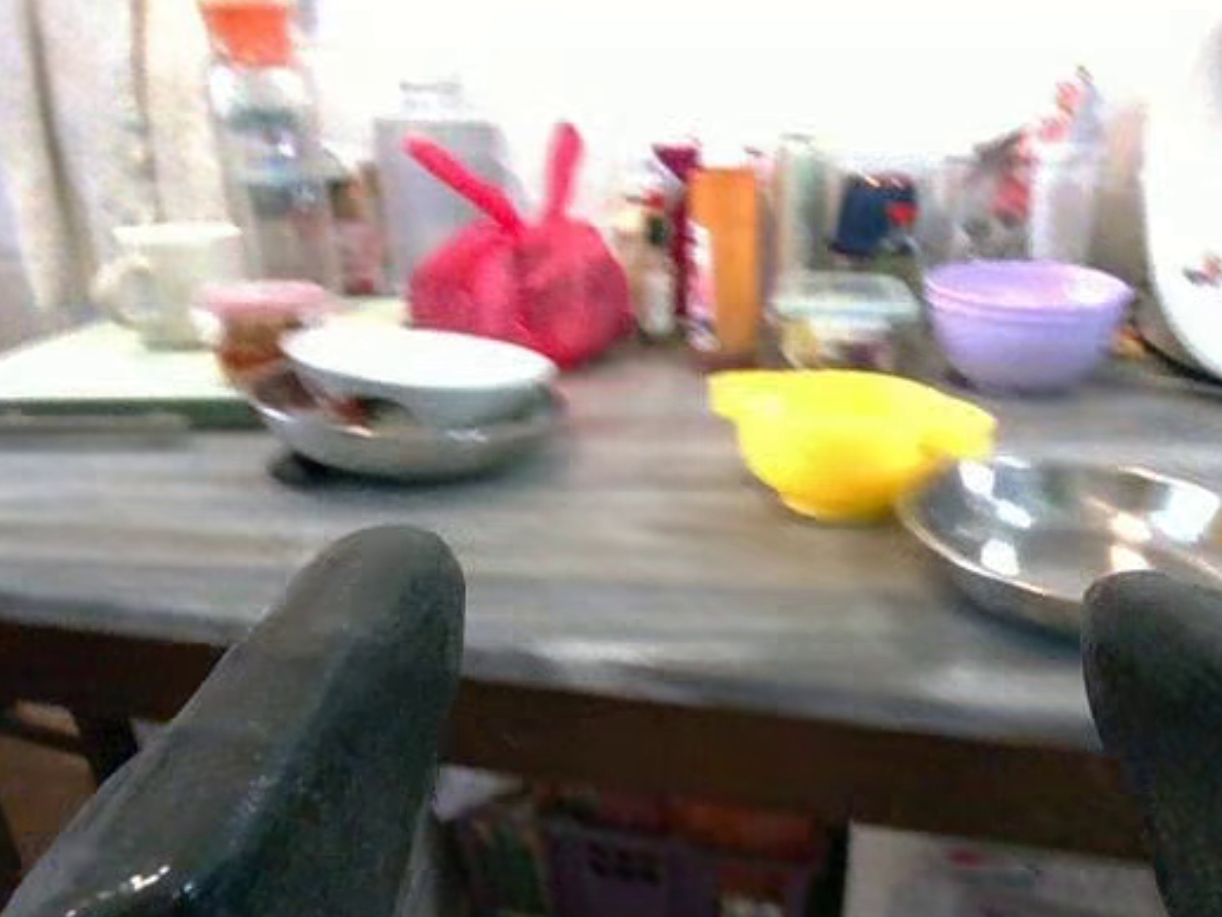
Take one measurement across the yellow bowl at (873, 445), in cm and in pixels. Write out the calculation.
True size ≈ 12.0 cm
Edge pixels: (741, 445), (991, 445)
Apparent size = 991 - 741 = 250 px
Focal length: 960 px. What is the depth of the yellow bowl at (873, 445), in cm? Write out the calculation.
Distance from the camera = focal length * true size / apparent size = 960 * 12.0 / 250 = 46.1 cm
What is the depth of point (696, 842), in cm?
101.9
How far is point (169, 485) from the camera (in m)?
0.521
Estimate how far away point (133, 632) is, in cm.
40.6
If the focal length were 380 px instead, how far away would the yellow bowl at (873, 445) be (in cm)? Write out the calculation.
Distance from the camera = focal length * true size / apparent size = 380 * 12.0 / 250 = 18.2 cm
